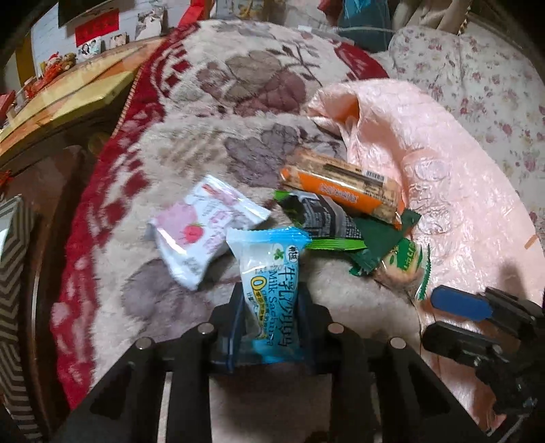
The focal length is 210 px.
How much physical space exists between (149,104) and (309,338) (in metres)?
0.362

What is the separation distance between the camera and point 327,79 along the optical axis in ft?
0.877

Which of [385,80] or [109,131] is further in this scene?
[109,131]

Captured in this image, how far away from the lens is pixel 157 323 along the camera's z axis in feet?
0.369

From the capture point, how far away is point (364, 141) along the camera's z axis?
0.211m

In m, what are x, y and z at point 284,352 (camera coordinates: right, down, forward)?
(0.008, 0.062, 0.099)

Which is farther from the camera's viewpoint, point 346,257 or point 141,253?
point 346,257

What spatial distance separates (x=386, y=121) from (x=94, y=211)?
301 millimetres

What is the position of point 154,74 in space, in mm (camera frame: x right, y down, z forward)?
(-188, -263, 228)

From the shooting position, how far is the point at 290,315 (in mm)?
102

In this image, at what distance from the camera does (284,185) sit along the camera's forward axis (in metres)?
0.195

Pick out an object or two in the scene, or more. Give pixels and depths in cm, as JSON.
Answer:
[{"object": "orange biscuit pack", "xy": [341, 191], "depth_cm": 16.6}, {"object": "pink strawberry packet", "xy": [201, 228], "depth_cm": 13.5}, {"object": "light blue milk snack packet", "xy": [273, 290], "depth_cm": 10.3}, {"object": "floral blanket", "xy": [211, 85], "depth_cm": 25.0}]

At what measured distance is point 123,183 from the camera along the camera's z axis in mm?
165

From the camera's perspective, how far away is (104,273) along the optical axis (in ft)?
0.410

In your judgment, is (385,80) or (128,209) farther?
(385,80)

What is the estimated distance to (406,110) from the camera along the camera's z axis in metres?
0.222

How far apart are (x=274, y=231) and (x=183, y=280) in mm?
66

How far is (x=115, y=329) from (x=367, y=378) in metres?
0.146
